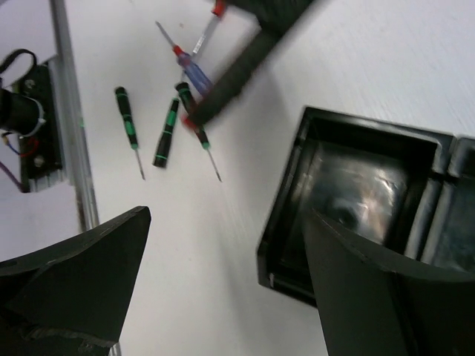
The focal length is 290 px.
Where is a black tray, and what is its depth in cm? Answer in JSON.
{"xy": [367, 172], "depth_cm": 30.8}
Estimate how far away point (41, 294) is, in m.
0.07
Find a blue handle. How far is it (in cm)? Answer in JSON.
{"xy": [194, 72], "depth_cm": 39.7}
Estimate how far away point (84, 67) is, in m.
0.49
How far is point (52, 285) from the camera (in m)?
0.07
